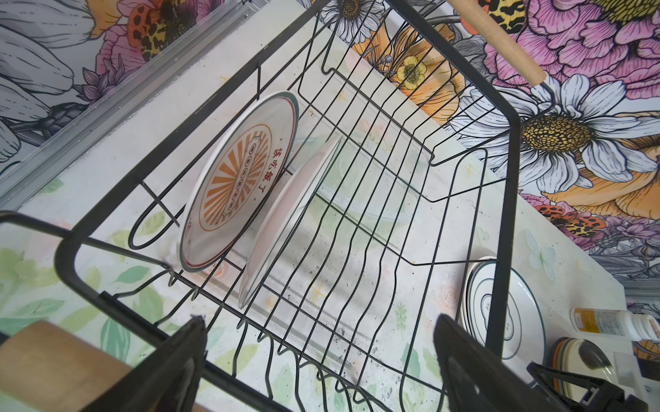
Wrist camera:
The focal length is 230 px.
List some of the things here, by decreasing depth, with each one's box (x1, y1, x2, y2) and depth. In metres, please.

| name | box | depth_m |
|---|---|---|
| white plate | [468, 262, 546, 383] | 0.431 |
| white plate | [177, 91, 298, 272] | 0.224 |

